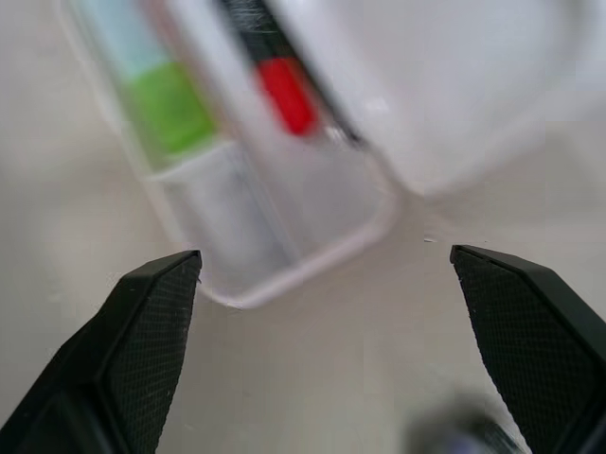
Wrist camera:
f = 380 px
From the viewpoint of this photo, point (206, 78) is 17.5 centimetres away.
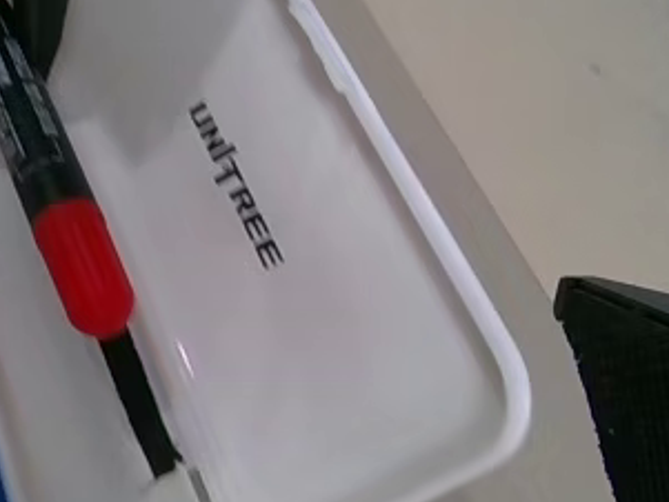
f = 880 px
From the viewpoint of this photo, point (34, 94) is 23.6 centimetres away.
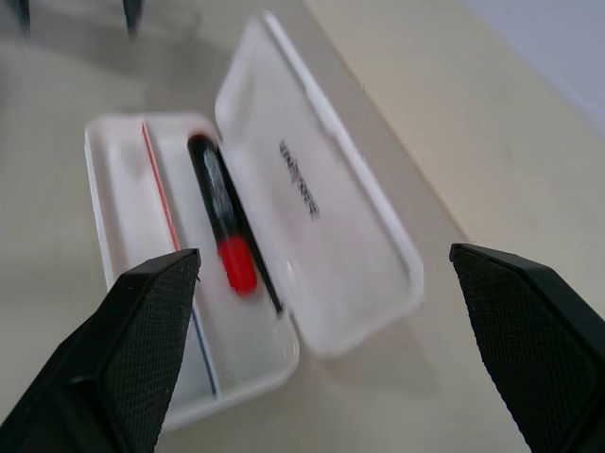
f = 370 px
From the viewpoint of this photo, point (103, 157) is 25.6 centimetres away.
